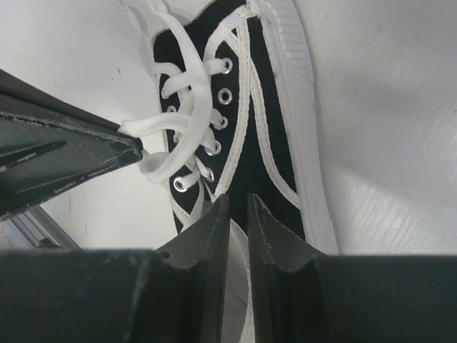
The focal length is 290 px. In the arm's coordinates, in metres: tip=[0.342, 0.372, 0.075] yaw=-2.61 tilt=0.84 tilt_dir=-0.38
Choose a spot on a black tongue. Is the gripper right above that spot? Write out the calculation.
Black tongue: at (205, 23)
Where the gripper would land: (238, 201)
Gap right in the image ≈ -0.035 m
Gap up in the image ≈ 0.091 m
Image right, in the arm's axes = (cos(yaw), sin(yaw)) = (cos(-2.61), sin(-2.61)) = (-0.862, -0.507)
Image up, in the arm's axes = (-sin(yaw), cos(yaw)) = (0.507, -0.862)
Move = gap right × image right + gap up × image up = -0.035 × (-0.862, -0.507) + 0.091 × (0.507, -0.862) = (0.076, -0.061) m
New position = tip + move = (0.342, 0.372) + (0.076, -0.061) = (0.418, 0.311) m
Length of the move = √(0.076² + (-0.061)²) = 0.097 m
Lined up (within 0.02 m)? 0.097 ≥ 0.02, so no
